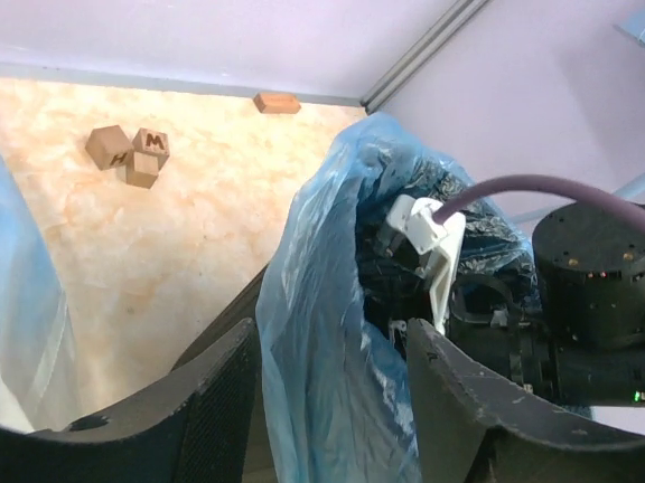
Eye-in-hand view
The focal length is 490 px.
Q: Sweeping your eyes across from the left edge, would the wooden block at (109,145) be seen after or before the midpoint?
Options: after | before
A: before
Q: If air were blown at the wooden block at (109,145) from the outside inward toward the photo's middle, which way would the wooden block at (109,145) be pushed, right or left?
Options: left | right
A: right
